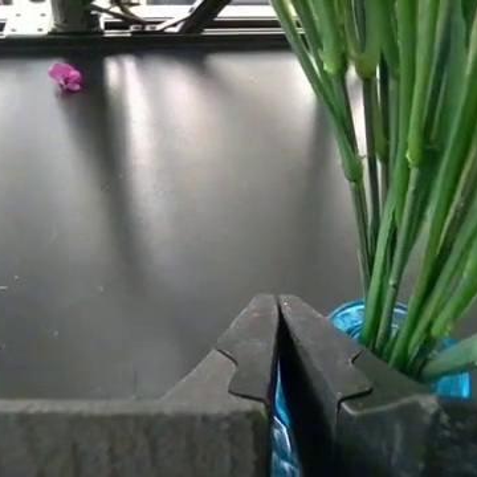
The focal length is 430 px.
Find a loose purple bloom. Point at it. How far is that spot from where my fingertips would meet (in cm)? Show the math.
Where the fingertips would meet: pixel (281, 317), depth ~ 11.0 cm
Loose purple bloom: pixel (64, 77), depth ~ 44.9 cm
Ahead = object depth - fingertip depth = 44.9 - 11.0 = 33.9 cm
Right of the fingertips ~ -19.6 cm
Down from the fingertips ~ -19.2 cm
Distance = sqrt(ahead**2 + right**2 + down**2) = sqrt(33.9**2 + (-19.6)**2 + (-19.2)**2) = 43.6 cm
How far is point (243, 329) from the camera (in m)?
0.082
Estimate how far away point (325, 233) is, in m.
0.329
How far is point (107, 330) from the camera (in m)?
0.254
